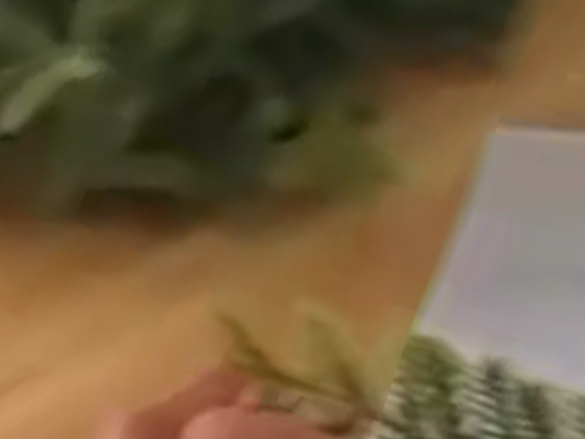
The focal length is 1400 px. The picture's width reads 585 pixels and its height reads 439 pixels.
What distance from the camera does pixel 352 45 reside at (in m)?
0.543

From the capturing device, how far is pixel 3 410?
1.416 feet

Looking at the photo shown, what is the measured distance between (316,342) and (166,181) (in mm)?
161

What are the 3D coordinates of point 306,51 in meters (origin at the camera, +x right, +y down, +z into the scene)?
(0.005, -0.063, 0.535)

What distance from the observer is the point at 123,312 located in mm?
455

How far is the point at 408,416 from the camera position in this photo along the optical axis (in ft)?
1.039

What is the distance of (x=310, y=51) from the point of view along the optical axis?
53.6cm

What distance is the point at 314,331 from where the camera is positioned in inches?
12.75

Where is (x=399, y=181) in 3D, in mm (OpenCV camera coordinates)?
(37, -13, 490)

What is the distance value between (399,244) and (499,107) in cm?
10.4

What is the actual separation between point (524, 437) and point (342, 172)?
184 millimetres

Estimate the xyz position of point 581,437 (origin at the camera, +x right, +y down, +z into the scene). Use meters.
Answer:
(0.065, 0.049, 0.318)

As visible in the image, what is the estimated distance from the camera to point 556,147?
1.610 ft

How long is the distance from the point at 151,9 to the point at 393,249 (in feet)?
0.377

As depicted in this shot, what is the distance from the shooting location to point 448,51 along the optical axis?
555mm

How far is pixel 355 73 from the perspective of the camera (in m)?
0.544

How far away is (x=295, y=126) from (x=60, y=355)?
0.371ft
